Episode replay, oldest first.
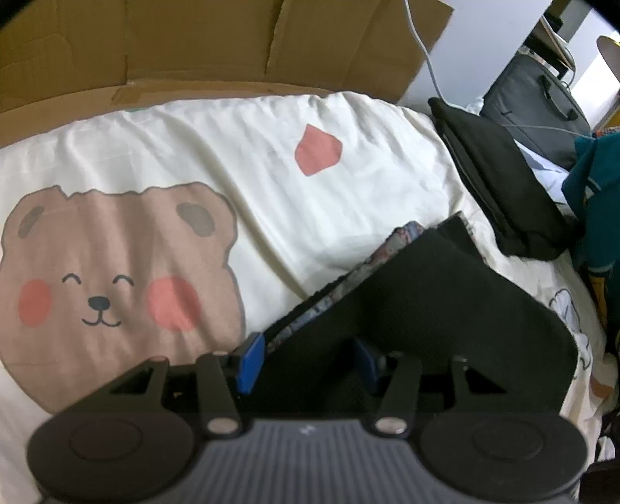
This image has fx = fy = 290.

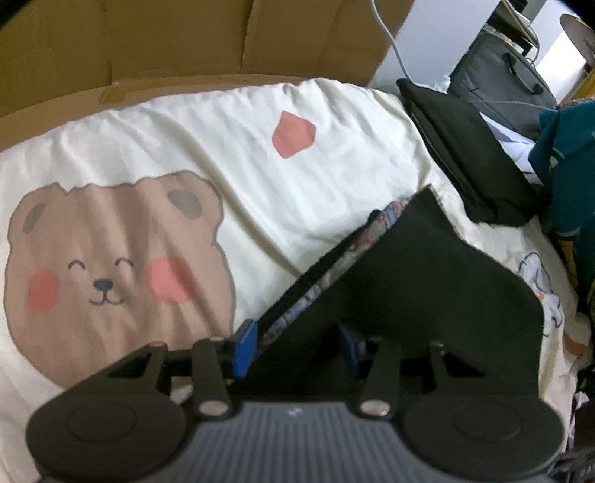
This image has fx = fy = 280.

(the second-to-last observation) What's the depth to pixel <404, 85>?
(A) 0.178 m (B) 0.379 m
(B) 0.379 m
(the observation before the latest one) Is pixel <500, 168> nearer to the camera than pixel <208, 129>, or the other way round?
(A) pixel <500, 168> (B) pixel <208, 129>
(B) pixel <208, 129>
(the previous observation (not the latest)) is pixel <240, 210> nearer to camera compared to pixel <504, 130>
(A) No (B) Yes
(B) Yes
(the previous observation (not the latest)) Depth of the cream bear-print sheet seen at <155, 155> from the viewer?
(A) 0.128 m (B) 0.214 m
(B) 0.214 m
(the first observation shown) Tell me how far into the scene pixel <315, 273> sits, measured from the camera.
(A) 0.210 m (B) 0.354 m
(A) 0.210 m
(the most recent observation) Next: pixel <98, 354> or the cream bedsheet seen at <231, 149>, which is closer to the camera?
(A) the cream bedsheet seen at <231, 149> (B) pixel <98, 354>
(B) pixel <98, 354>
